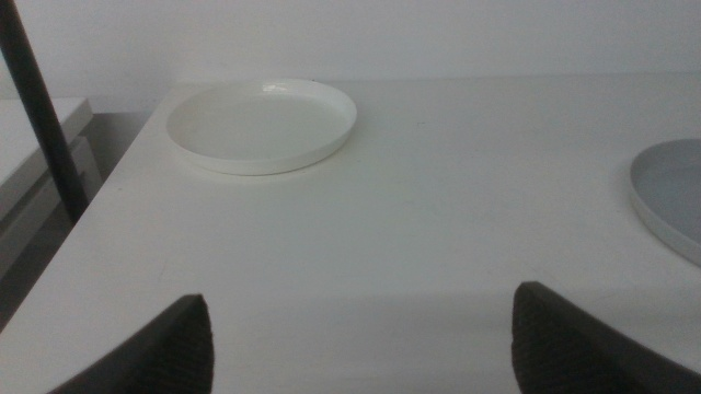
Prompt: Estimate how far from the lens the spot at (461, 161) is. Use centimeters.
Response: Depth: 45.2 cm.

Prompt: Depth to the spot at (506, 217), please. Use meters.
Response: Looks like 0.378 m.

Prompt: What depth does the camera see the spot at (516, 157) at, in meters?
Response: About 0.454 m.

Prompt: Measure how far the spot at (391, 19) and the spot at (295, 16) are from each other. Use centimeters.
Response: About 11.2 cm, straight-line.

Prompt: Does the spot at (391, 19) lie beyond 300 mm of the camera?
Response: yep

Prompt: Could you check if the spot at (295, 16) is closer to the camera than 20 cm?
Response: nope

